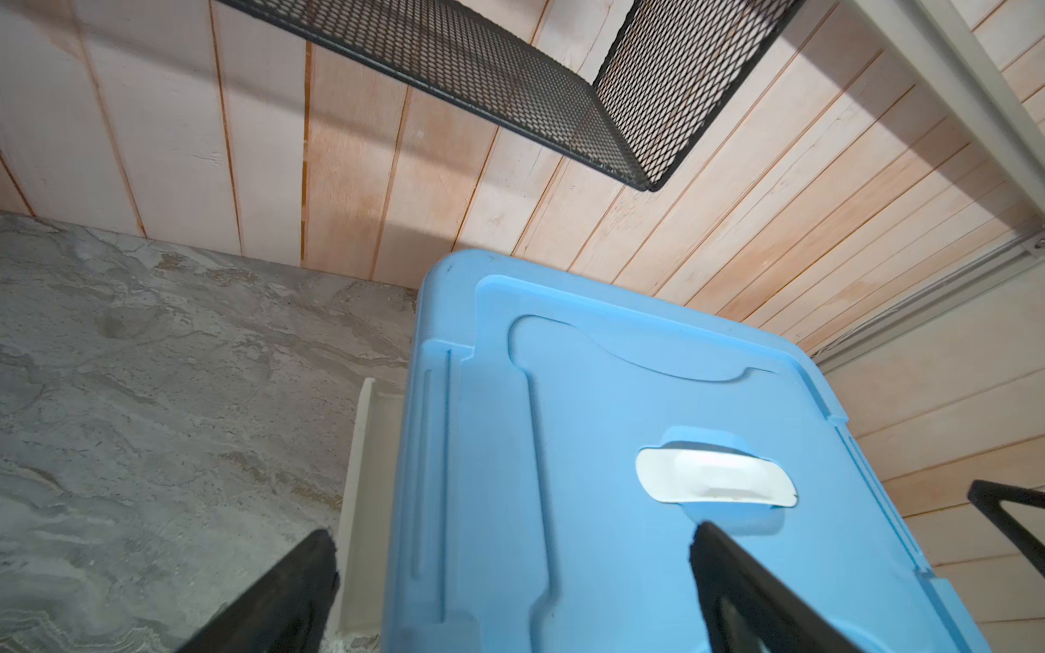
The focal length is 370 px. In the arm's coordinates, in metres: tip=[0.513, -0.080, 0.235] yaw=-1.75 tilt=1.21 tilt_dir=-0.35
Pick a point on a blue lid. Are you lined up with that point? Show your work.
Blue lid: pixel (564, 373)
Where the gripper would land, going straight down: (457, 579)
Gap right in the picture ≈ 0.050 m
Gap up in the picture ≈ 0.090 m
Picture right, in the arm's axes = (cos(yaw), sin(yaw)) = (cos(-1.75), sin(-1.75)) = (-0.178, -0.984)
Picture up, in the arm's axes = (-sin(yaw), cos(yaw)) = (0.984, -0.178)
Move = gap right × picture right + gap up × picture up = 0.050 × (-0.178, -0.984) + 0.090 × (0.984, -0.178) = (0.080, -0.065) m
New position = tip + move = (0.513, -0.080) + (0.080, -0.065) = (0.593, -0.145) m
Distance to move = √(0.080² + (-0.065)²) = 0.103 m
Lined up (within 0.02 m)? 0.103 ≥ 0.02, so no
